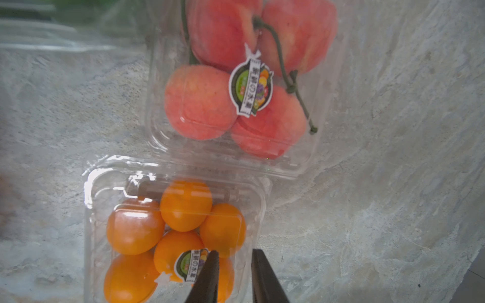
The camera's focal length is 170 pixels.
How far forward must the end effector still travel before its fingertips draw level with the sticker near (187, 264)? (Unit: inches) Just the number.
0.4
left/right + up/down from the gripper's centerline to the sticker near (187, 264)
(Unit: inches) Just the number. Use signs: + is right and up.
-1.3, -0.9
